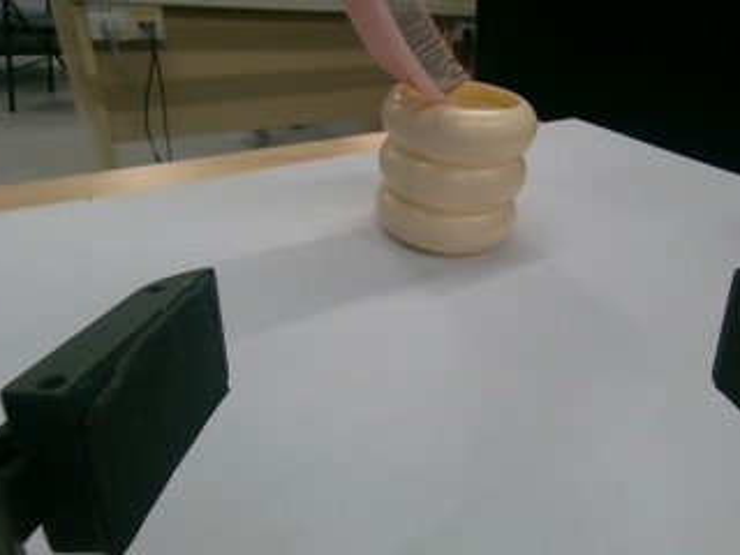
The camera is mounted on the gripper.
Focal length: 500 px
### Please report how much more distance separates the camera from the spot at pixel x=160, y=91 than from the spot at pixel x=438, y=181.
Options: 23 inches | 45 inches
45 inches

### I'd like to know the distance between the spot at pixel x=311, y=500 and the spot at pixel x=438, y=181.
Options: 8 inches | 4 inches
8 inches

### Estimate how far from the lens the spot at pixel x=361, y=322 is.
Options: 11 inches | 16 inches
11 inches

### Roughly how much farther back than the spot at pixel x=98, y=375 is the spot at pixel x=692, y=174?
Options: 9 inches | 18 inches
18 inches

